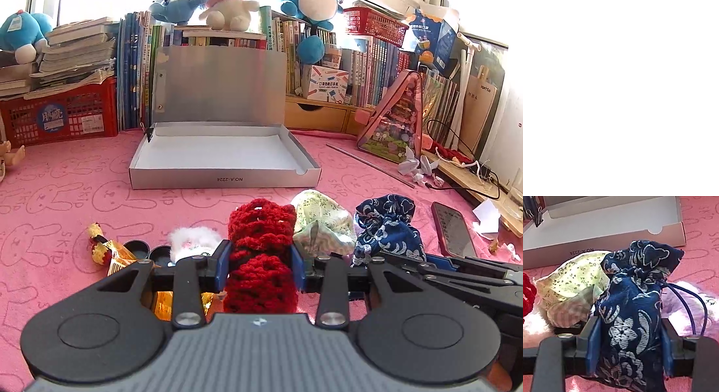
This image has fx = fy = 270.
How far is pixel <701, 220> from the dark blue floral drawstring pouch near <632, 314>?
34.5 cm
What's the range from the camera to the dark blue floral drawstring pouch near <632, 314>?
12.6 cm
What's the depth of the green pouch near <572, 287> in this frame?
24.5 cm
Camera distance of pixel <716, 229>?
38.5 cm
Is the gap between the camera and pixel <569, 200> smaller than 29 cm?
no
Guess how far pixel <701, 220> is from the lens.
42.2 cm
